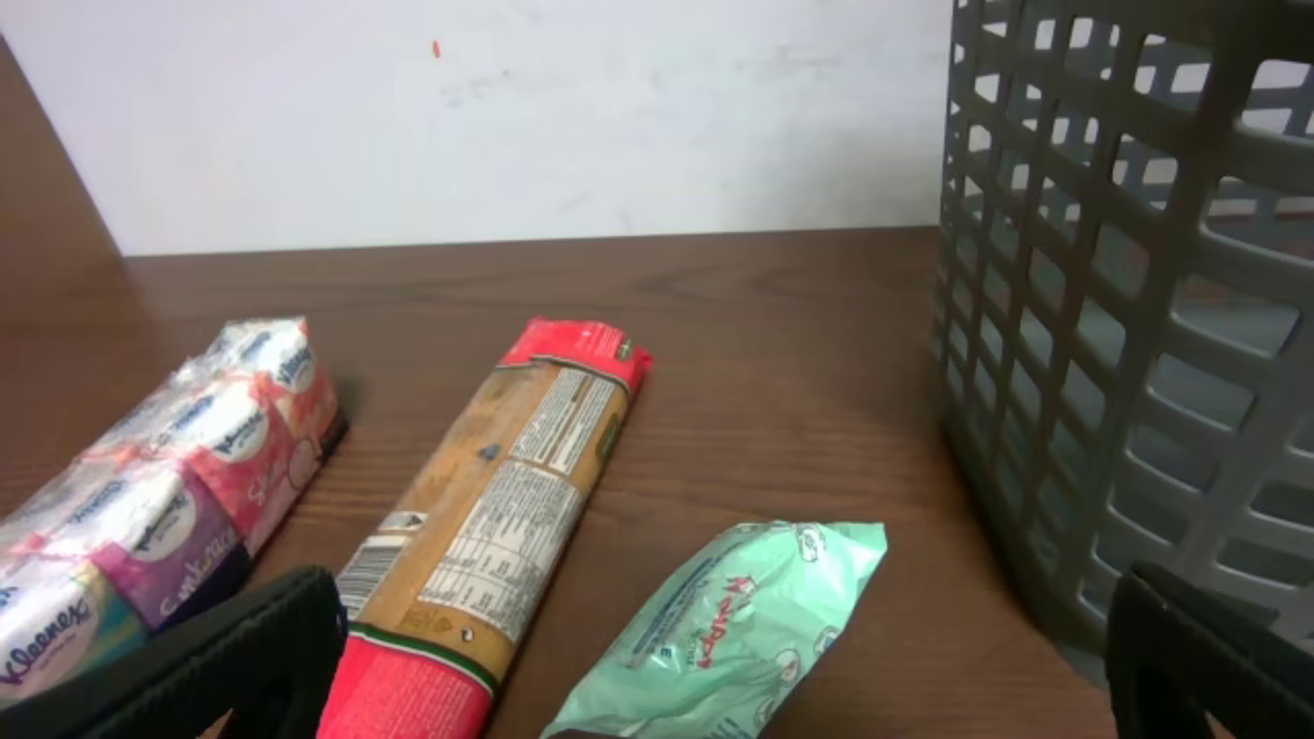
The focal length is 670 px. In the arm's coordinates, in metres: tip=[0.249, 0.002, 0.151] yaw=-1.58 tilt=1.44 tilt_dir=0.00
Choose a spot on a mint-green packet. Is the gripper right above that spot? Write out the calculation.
Mint-green packet: pixel (736, 627)
Where the gripper would land: below the picture
Gap right in the picture ≈ 0.020 m
Gap up in the picture ≈ 0.078 m
Picture right, in the arm's axes = (cos(yaw), sin(yaw)) = (cos(-1.58), sin(-1.58)) = (-0.009, -1.000)
Picture up, in the arm's axes = (-sin(yaw), cos(yaw)) = (1.000, -0.009)
Move = gap right × picture right + gap up × picture up = 0.020 × (-0.009, -1.000) + 0.078 × (1.000, -0.009) = (0.078, -0.021) m
Goal = tip + move = (0.249, 0.002) + (0.078, -0.021) = (0.327, -0.019) m
Distance to move = √(0.078² + (-0.021)²) = 0.081 m
Lined up (within 0.02 m)? 0.081 ≥ 0.02, so no
